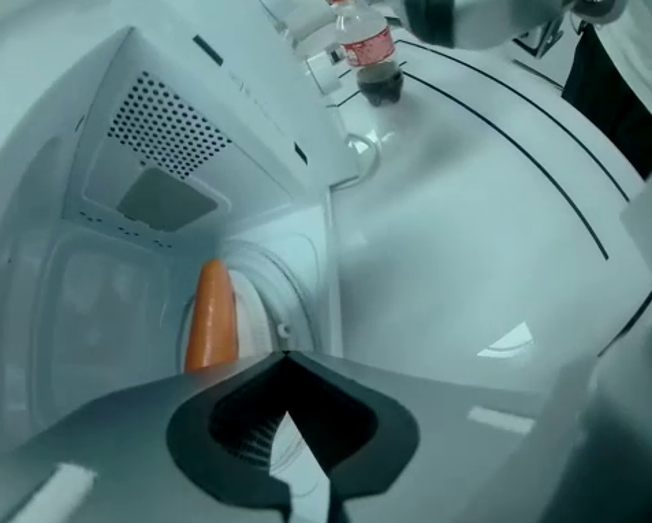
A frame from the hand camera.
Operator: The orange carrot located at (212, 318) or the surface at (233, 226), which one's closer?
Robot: orange carrot located at (212, 318)
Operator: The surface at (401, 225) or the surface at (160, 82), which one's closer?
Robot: surface at (160, 82)
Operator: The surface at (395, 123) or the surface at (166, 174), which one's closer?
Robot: surface at (166, 174)
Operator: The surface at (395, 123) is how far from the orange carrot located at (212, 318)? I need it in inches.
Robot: 11.3
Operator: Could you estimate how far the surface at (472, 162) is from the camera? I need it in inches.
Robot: 7.1
